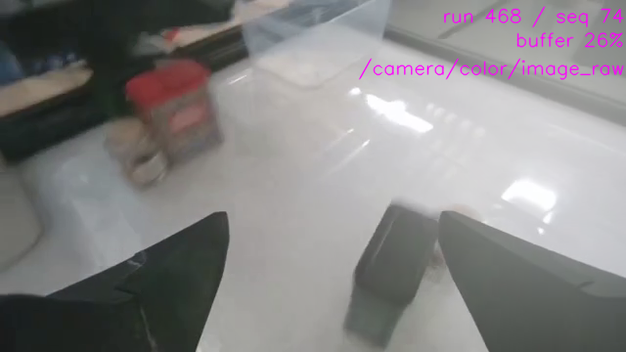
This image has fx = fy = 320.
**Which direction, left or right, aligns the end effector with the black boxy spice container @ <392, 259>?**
right

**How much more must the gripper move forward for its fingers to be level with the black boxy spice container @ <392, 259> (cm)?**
4.8

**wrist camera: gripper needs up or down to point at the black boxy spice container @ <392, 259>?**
down

